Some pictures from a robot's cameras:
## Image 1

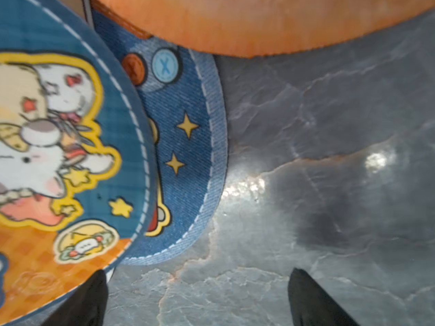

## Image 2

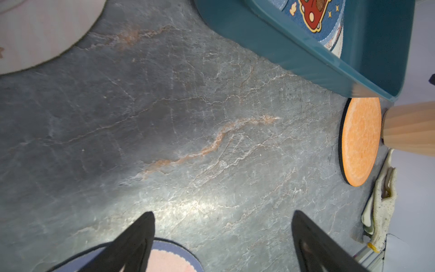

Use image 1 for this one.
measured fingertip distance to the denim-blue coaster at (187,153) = 5.3 cm
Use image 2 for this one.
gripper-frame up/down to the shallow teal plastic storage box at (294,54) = Up: 8.6 cm
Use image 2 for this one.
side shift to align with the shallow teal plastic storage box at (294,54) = Right: 7.0 cm
